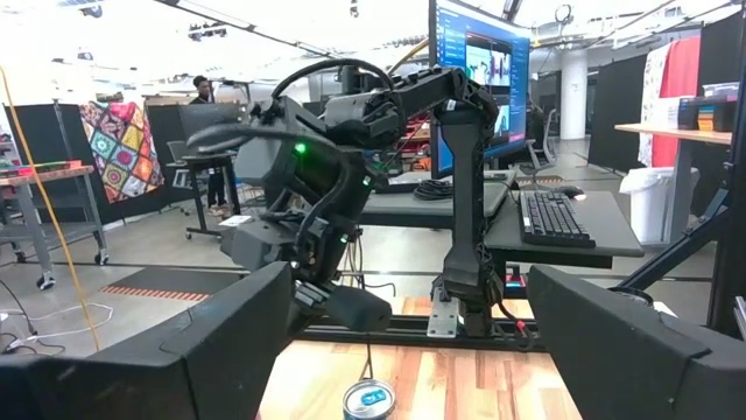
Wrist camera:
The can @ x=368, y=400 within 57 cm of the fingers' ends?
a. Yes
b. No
a.
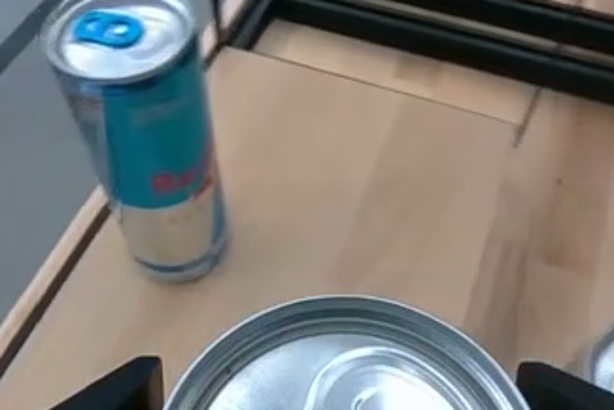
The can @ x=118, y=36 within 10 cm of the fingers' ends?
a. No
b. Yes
a.
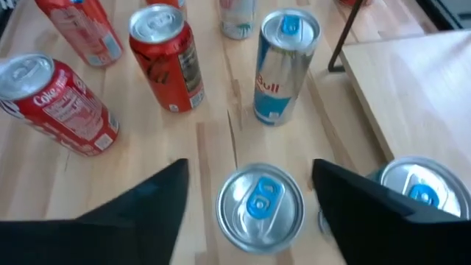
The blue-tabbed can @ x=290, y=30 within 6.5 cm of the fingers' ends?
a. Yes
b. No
b.
